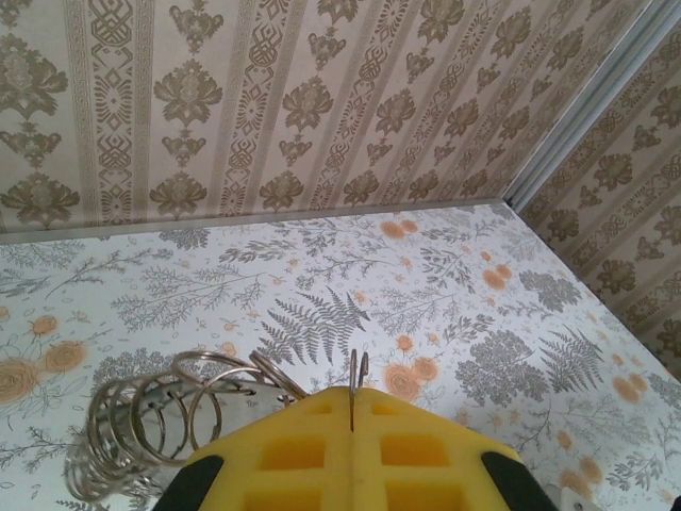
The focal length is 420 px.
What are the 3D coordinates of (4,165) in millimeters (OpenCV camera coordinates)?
(-331, -88, 400)

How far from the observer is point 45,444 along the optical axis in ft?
1.035

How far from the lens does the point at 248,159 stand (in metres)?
0.528

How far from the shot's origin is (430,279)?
2.012ft

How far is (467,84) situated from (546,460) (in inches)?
20.06

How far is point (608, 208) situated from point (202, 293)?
0.741m

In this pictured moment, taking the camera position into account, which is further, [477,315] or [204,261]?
[477,315]

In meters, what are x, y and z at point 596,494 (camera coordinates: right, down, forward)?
(0.281, 0.265, 0.457)

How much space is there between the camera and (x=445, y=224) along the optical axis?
731 mm

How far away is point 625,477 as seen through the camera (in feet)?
1.591

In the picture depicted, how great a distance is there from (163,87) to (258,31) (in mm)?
111

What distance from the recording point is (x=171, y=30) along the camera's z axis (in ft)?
1.245

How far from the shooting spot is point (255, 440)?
69mm

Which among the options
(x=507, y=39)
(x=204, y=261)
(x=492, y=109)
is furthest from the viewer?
(x=492, y=109)

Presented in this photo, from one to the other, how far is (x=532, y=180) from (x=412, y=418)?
0.909 m

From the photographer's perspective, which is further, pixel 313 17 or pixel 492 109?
pixel 492 109

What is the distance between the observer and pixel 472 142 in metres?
0.724

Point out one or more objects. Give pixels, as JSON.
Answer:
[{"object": "keyring", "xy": [359, 367]}]
